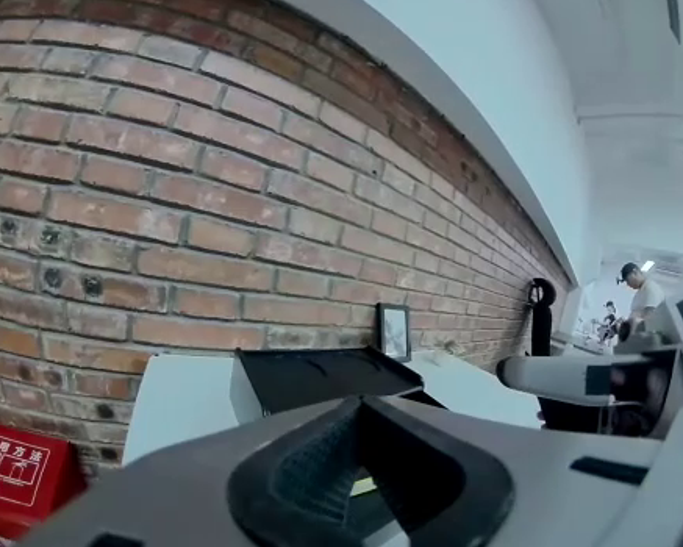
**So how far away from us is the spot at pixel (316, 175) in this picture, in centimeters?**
The spot at pixel (316, 175) sits about 44.4cm away.

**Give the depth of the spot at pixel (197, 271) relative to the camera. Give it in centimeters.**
That's 36.4cm.

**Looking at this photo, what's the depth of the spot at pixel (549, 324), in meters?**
1.030m or so.

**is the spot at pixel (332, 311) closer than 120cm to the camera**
yes

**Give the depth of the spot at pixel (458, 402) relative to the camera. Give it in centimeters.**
41.4cm.

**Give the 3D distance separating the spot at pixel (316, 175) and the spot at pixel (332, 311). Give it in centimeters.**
I'd say 28.6cm.

